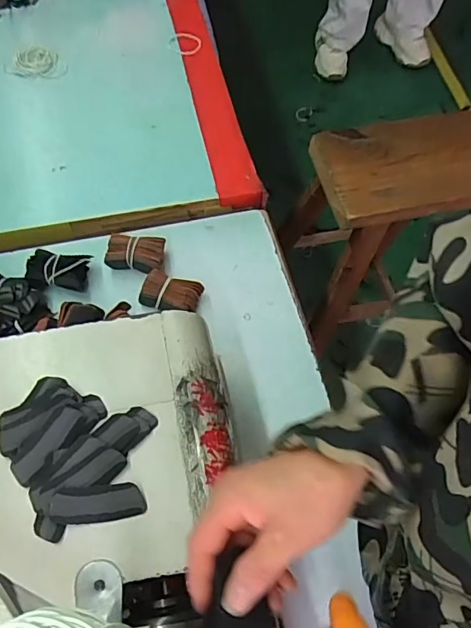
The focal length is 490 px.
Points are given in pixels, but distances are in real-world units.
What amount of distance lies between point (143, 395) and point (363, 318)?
1085 mm

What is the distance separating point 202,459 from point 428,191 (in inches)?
26.14

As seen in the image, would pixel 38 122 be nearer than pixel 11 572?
No

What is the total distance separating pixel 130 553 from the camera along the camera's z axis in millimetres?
340

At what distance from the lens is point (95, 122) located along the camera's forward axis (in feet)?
2.41

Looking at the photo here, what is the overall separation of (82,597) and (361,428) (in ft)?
0.75

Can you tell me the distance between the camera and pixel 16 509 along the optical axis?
1.133 feet

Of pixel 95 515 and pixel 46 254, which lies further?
pixel 46 254

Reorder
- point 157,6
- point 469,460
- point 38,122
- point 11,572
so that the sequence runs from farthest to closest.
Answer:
1. point 157,6
2. point 38,122
3. point 11,572
4. point 469,460

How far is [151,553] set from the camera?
1.123 feet

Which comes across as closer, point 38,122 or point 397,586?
point 397,586

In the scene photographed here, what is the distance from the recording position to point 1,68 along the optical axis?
810mm

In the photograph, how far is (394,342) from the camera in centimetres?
34.6

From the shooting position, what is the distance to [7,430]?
372mm

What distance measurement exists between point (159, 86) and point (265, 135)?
3.744 ft

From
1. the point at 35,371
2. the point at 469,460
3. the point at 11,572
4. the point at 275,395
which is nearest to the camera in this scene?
the point at 469,460

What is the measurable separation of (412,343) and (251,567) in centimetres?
17.6

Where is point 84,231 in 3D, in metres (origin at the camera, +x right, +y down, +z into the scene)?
(-0.212, -0.106, 0.674)

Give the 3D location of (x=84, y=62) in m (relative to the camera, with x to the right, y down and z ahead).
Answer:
(-0.245, -0.385, 0.809)

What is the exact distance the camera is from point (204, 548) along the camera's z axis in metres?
0.29

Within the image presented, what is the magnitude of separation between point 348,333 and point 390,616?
110.8 centimetres

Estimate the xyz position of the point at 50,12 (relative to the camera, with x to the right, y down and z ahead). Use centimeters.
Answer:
(-31.7, -49.2, 86.2)

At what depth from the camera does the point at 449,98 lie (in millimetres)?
2127
